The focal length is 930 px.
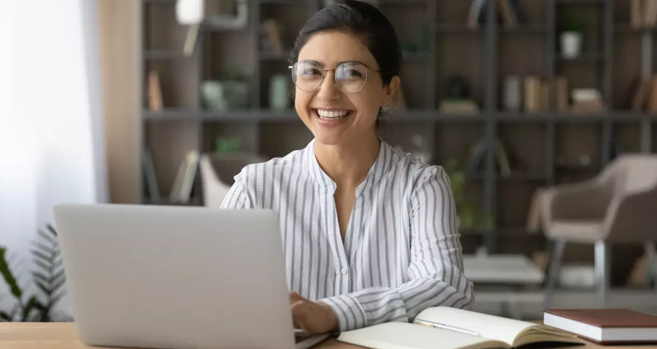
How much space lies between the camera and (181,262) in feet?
4.07

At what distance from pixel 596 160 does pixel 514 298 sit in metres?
2.16

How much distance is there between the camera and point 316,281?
6.06 feet

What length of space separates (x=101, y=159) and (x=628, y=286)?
3.75 m

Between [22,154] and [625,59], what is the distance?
13.9 ft

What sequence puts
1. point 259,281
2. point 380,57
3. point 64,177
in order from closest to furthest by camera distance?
point 259,281 → point 380,57 → point 64,177

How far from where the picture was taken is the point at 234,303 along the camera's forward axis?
1.24 metres

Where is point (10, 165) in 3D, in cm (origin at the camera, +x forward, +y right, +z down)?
(468, -160, -5)

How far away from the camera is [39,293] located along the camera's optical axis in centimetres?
489

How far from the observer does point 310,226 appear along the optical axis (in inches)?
73.2

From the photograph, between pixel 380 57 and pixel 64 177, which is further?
pixel 64 177

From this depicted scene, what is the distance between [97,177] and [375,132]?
13.5 feet

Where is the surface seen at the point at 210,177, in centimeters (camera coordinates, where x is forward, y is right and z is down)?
(591, -75, 2)

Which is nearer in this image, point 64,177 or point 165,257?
point 165,257

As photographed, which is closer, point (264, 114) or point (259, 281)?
point (259, 281)

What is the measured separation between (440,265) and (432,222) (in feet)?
0.39

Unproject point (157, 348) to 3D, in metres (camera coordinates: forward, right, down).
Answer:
(1.31, -0.24, 0.24)

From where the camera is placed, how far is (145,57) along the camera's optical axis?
6.53 metres

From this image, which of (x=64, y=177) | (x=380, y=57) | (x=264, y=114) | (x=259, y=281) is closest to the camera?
(x=259, y=281)

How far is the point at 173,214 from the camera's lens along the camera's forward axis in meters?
1.22

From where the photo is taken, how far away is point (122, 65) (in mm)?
6753

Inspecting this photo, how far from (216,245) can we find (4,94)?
3628 mm

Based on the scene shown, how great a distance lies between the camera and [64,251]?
1287mm
